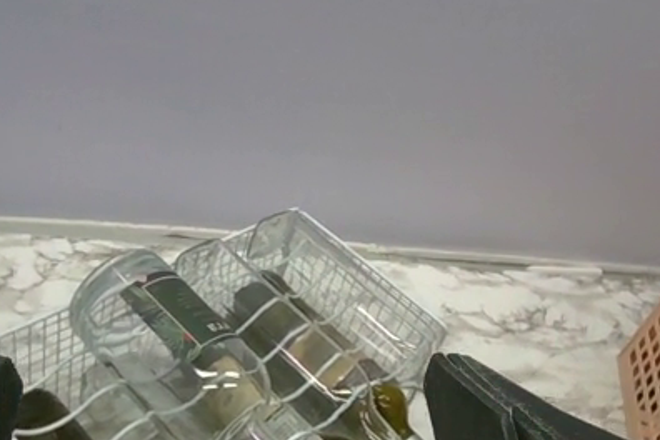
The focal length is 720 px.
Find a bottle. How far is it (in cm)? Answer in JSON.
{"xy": [130, 294], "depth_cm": 54.0}
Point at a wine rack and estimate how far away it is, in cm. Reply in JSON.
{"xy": [382, 315], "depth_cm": 69.0}
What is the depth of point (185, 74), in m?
0.781
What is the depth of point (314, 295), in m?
0.749
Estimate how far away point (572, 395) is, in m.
0.834
